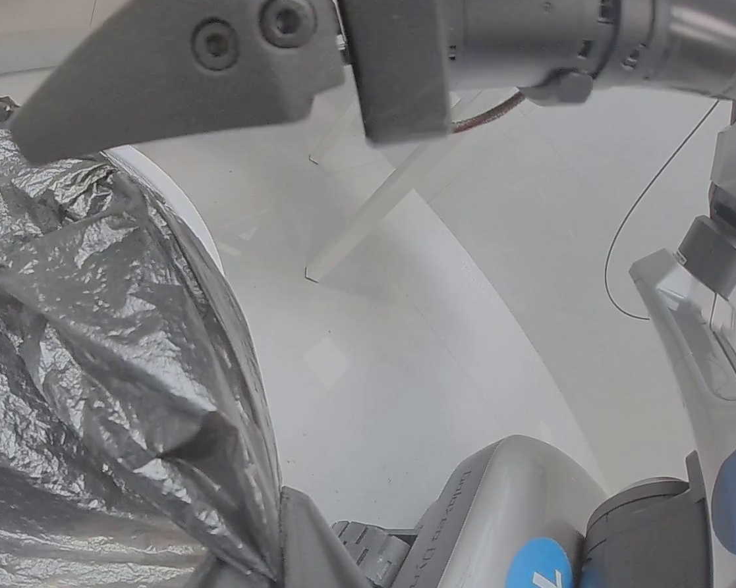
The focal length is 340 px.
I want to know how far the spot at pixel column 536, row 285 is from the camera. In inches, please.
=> Estimated at 42.1 in.
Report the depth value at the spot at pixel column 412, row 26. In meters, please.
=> I'd estimate 0.050 m.
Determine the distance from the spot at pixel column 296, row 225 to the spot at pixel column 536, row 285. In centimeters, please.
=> roughly 81.0 cm
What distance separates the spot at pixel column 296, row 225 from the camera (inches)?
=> Close to 24.3 in.
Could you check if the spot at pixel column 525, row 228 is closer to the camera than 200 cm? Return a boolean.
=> true
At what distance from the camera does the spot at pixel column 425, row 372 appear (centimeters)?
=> 66.1 cm or so.
